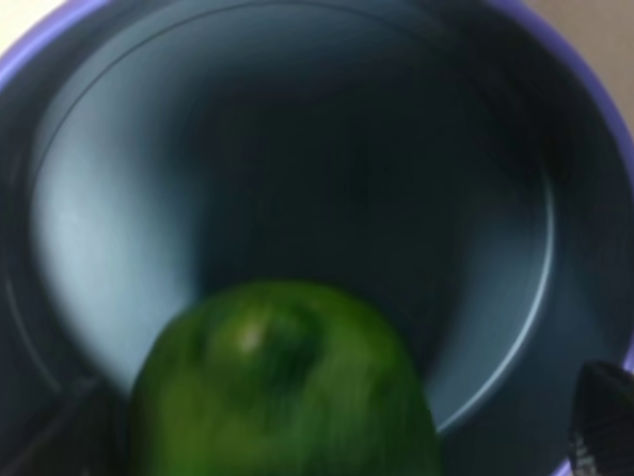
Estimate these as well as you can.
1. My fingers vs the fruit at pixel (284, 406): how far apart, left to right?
9 millimetres to the left.
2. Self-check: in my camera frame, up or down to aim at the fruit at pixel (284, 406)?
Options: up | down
up
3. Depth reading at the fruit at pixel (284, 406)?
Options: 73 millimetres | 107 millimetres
107 millimetres
